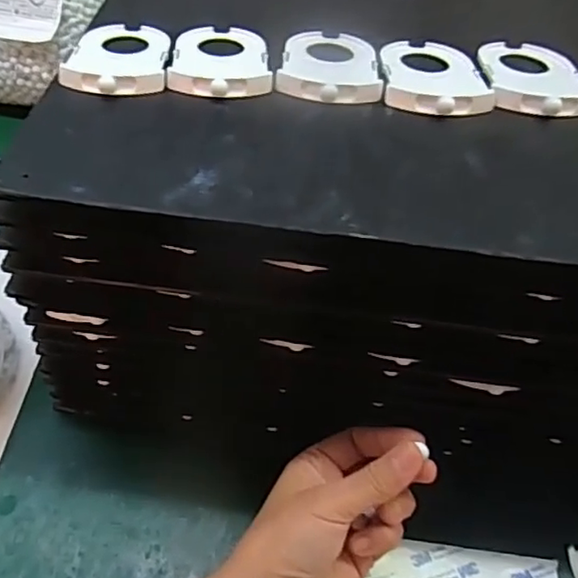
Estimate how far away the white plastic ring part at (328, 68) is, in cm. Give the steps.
Opposite edges: (276, 73), (382, 82)
Actual size ≈ 6.4 cm
Size in the image = sqrt((382 - 276)^2 + (82 - 73)^2) = 106 px
Focal length ≈ 600 px
Distance = focal length * actual size / size in the image = 600 * 6.4 / 106 = 36.2 cm
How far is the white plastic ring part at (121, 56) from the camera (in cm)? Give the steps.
Opposite edges: (59, 67), (165, 73)
Actual size ≈ 6.3 cm
Size in the image = sqrt((165 - 59)^2 + (73 - 67)^2) = 106 px
Distance = focal length * actual size / size in the image = 600 * 6.3 / 106 = 35.7 cm
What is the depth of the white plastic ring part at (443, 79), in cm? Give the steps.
Opposite edges: (384, 89), (494, 92)
Actual size ≈ 6.4 cm
Size in the image = sqrt((494 - 384)^2 + (92 - 89)^2) = 110 px
Distance = focal length * actual size / size in the image = 600 * 6.4 / 110 = 34.9 cm
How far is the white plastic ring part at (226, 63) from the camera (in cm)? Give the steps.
Opposite edges: (167, 74), (272, 74)
Actual size ≈ 6.3 cm
Size in the image = 272 - 167 = 105 px
Distance = focal length * actual size / size in the image = 600 * 6.3 / 105 = 36.0 cm
